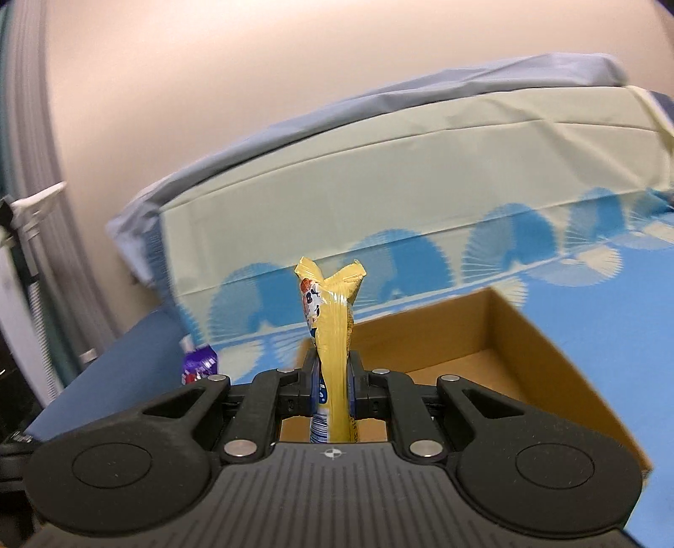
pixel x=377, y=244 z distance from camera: 0.657 m.
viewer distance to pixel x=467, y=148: 0.609 m.
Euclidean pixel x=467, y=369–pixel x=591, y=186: 0.624 m.
